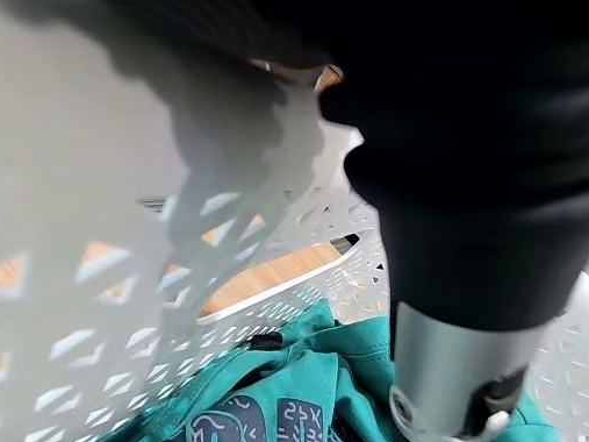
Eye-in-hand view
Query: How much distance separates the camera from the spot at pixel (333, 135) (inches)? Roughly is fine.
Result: around 3in
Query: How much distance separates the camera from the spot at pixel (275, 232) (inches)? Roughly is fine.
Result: around 4in
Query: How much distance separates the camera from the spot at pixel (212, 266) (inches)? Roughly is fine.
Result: around 3in
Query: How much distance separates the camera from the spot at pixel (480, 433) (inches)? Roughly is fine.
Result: around 3in
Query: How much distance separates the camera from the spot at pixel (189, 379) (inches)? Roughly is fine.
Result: around 6in
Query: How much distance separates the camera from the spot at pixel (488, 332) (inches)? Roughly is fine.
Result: around 3in
